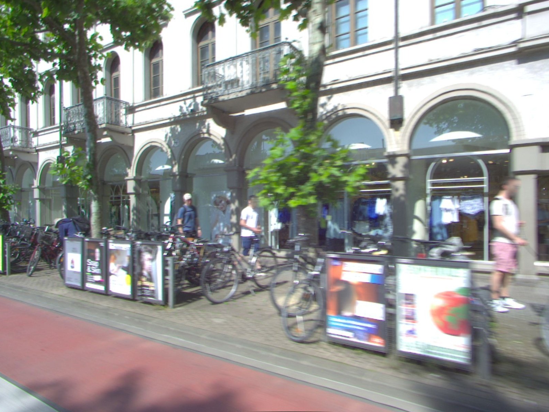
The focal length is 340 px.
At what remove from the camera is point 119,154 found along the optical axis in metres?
14.3

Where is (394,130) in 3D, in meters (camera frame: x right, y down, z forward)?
(2.82, -1.69, 7.84)

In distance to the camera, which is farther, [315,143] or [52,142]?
[52,142]

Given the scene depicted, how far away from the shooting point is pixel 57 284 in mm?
7082

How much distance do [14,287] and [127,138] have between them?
7.16 m

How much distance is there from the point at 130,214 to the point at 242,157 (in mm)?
7289

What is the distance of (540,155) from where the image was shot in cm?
631

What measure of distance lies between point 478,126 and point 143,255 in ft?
24.2

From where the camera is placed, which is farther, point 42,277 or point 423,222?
point 423,222

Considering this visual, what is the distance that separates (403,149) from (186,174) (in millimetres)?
7312

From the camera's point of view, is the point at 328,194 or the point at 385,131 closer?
the point at 328,194

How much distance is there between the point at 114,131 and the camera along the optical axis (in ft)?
41.9

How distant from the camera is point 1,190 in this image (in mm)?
11888

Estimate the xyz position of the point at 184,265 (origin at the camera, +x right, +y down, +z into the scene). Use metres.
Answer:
(-1.47, 0.93, 5.54)

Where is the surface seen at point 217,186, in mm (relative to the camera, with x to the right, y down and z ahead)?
(-2127, -695, 12791)

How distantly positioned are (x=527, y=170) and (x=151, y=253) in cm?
712

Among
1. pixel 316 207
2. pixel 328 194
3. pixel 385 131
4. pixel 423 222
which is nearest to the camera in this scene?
pixel 316 207

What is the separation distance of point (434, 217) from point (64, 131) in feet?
52.9

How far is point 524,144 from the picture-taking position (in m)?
6.41

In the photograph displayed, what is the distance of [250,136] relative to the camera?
10.2m

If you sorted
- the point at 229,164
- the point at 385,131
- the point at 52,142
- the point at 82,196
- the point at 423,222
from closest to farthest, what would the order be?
the point at 385,131, the point at 423,222, the point at 229,164, the point at 52,142, the point at 82,196

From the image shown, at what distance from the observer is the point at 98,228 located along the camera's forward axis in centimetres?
878

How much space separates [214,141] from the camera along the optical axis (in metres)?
11.8
